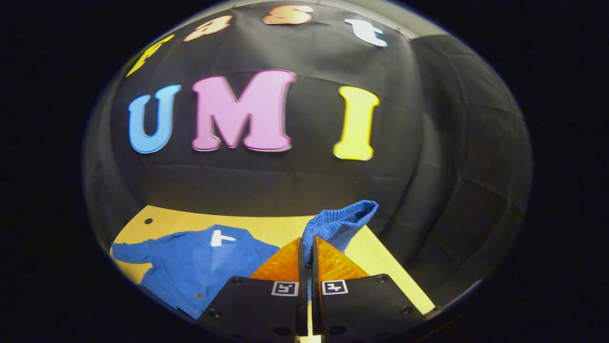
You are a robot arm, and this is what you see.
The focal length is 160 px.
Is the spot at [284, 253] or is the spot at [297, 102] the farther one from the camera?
spot at [297, 102]
